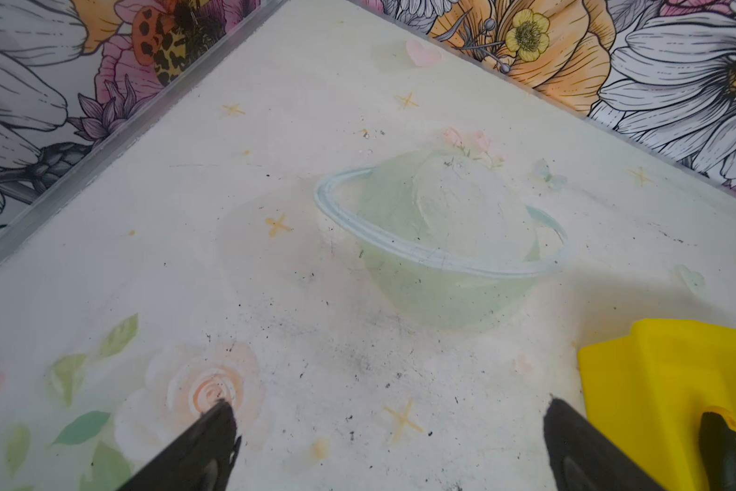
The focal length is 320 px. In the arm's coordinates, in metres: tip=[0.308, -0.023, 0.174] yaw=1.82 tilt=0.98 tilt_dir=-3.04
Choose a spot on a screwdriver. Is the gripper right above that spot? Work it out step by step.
Screwdriver: pixel (723, 453)
Spot straight below the gripper: (344, 425)
Offset right in the image ~ 0.312 m
Offset up in the image ~ -0.023 m
Image right, in the arm's axes = (cos(yaw), sin(yaw)) = (cos(1.82), sin(1.82)) = (-0.247, 0.969)
Image up, in the arm's axes = (-sin(yaw), cos(yaw)) = (-0.969, -0.247)
Move = offset right * image right + offset up * image up = 0.312 * (-0.247, 0.969) + (-0.023) * (-0.969, -0.247) = (-0.055, 0.308) m
Goal = tip + move = (0.308, -0.023) + (-0.055, 0.308) = (0.253, 0.285) m
Distance to move = sqrt((-0.055)**2 + 0.308**2) = 0.313 m
Lined up (within 0.02 m)? 0.313 >= 0.02, so no
